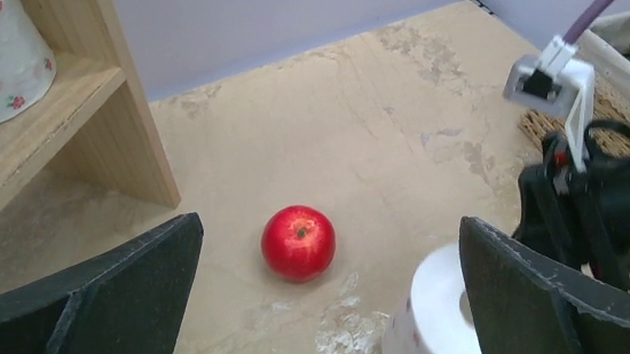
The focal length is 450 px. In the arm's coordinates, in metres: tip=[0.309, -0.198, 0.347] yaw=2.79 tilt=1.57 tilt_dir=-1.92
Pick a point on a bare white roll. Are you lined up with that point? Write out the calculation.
Bare white roll: pixel (431, 351)
Spot straight below the gripper: below the image
Gap right in the image: about 0.074 m
Gap up in the image: about 0.016 m
Image right, in the arm's axes = (cos(yaw), sin(yaw)) = (cos(2.79), sin(2.79)) = (-0.939, 0.344)
Image up, in the arm's axes = (-sin(yaw), cos(yaw)) = (-0.344, -0.939)
Move = gap right * image right + gap up * image up = 0.074 * (-0.939, 0.344) + 0.016 * (-0.344, -0.939) = (-0.075, 0.010) m
Goal = tip + move = (0.309, -0.198) + (-0.075, 0.010) = (0.234, -0.188) m
Length of the move = sqrt((-0.075)^2 + 0.010^2) = 0.076 m
Lined up (within 0.02 m)? 0.076 >= 0.02, so no
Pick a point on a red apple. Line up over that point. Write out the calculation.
Red apple: pixel (298, 236)
Spot straight below the gripper: below the image
Gap right in the image: about -0.024 m
Gap up in the image: about 0.152 m
Image right, in the arm's axes = (cos(yaw), sin(yaw)) = (cos(2.79), sin(2.79)) = (-0.939, 0.344)
Image up, in the arm's axes = (-sin(yaw), cos(yaw)) = (-0.344, -0.939)
Move = gap right * image right + gap up * image up = -0.024 * (-0.939, 0.344) + 0.152 * (-0.344, -0.939) = (-0.030, -0.151) m
Goal = tip + move = (0.309, -0.198) + (-0.030, -0.151) = (0.279, -0.349) m
Length of the move = sqrt((-0.030)^2 + (-0.151)^2) = 0.154 m
Lined up before the move (within 0.02 m)? 0.154 >= 0.02, so no
